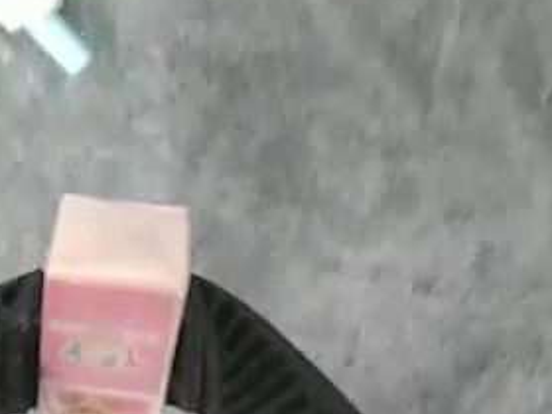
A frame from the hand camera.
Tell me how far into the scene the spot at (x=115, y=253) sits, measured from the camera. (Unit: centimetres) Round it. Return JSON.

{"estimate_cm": 11}

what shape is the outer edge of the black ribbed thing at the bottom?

curved, like an arc

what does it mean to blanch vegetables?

boil briefly, then chill in ice water

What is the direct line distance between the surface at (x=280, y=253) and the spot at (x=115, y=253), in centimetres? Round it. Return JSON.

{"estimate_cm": 6}

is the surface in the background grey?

yes, mottled grey

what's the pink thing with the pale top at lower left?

looks like a small box or carton

